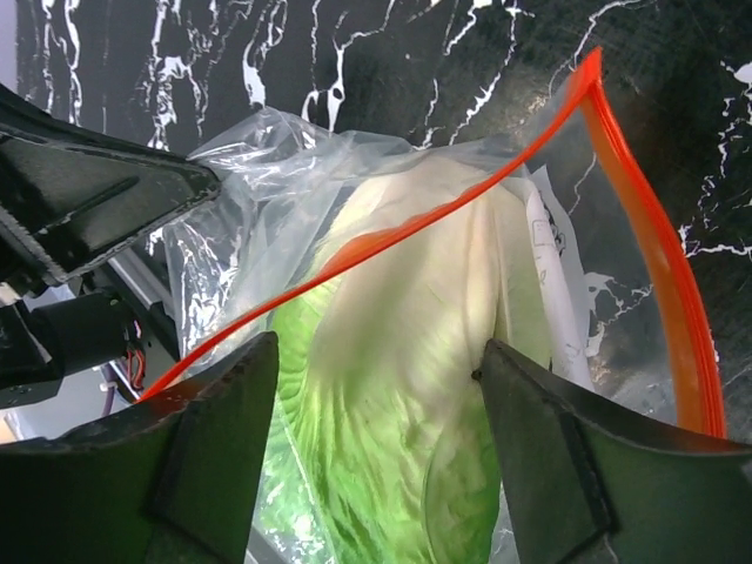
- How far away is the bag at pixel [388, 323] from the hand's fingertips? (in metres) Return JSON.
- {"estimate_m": 0.014}
